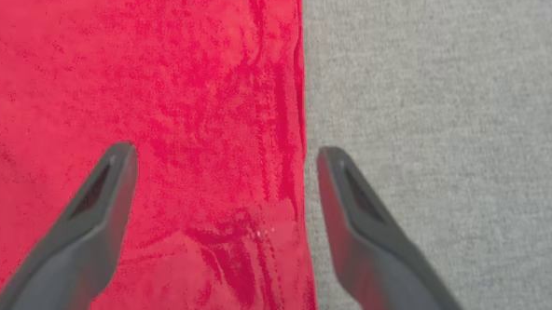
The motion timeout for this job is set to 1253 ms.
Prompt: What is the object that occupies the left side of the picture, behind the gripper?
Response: It is a piece of red fabric.

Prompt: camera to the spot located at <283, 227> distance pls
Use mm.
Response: About 173 mm

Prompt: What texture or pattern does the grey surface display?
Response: The grey surface has a fine, speckled, woven-looking texture.

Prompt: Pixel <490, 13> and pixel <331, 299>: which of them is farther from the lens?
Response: Pixel <490, 13>

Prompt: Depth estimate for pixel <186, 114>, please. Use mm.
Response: About 192 mm

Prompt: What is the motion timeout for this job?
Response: 1253 ms

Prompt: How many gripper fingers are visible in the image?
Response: Two gripper fingers are visible.

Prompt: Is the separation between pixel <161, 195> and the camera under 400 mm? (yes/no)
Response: Yes

